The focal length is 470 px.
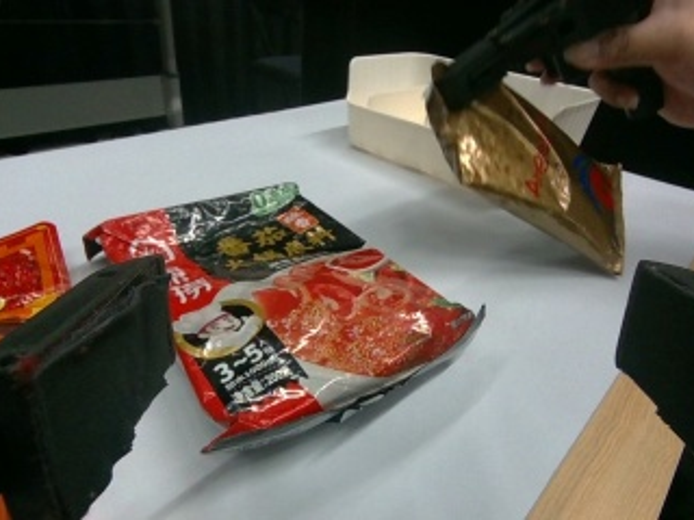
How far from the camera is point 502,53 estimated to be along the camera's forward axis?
274 millimetres

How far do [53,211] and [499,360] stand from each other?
1.108 feet

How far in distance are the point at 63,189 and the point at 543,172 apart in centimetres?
37.5

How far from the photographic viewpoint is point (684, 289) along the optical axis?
2.98 inches

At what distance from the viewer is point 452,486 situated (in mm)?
192

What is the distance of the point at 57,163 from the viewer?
43.5cm

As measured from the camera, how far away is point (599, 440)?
0.229 meters

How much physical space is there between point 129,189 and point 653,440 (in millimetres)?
409

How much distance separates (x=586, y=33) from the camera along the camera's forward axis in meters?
0.255

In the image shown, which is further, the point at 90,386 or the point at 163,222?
the point at 163,222

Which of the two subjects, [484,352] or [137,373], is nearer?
[137,373]

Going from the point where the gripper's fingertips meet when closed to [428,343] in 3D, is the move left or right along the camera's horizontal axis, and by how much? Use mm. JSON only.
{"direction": "right", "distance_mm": 27}

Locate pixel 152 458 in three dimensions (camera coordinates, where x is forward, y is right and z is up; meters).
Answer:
(0.193, -0.080, -0.082)

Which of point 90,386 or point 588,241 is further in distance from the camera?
point 588,241

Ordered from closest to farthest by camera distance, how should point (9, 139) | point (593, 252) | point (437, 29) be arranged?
point (593, 252) → point (437, 29) → point (9, 139)

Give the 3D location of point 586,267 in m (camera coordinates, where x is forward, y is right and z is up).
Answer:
(0.351, 0.180, -0.006)

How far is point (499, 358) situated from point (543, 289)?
8.7 cm

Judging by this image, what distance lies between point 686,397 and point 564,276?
0.283 metres

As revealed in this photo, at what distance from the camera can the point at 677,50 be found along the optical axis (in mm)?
261

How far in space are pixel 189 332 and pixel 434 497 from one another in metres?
0.124

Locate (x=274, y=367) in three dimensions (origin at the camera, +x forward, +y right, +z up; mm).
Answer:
(188, -29, -43)

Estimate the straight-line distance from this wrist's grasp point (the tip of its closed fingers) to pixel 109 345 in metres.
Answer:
0.064

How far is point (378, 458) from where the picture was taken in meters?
0.201

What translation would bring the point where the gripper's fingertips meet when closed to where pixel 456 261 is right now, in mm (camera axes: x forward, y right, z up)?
(231, 69, 7)

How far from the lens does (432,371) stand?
247mm

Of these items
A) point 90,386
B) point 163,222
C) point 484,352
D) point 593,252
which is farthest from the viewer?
point 593,252

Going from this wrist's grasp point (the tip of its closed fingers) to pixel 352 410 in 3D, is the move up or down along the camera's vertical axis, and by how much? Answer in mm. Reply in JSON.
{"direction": "down", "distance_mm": 55}
